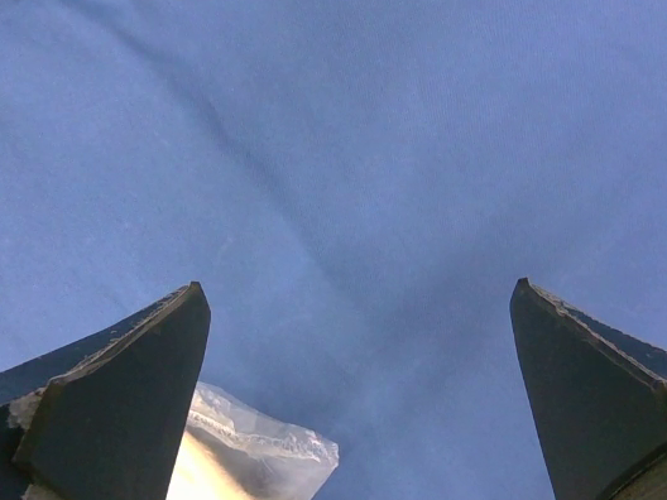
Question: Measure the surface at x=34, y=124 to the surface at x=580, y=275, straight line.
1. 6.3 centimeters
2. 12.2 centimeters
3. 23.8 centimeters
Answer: 3

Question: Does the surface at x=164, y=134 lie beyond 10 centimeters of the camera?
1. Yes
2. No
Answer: 1

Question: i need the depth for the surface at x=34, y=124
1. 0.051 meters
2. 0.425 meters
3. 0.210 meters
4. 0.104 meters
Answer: 3

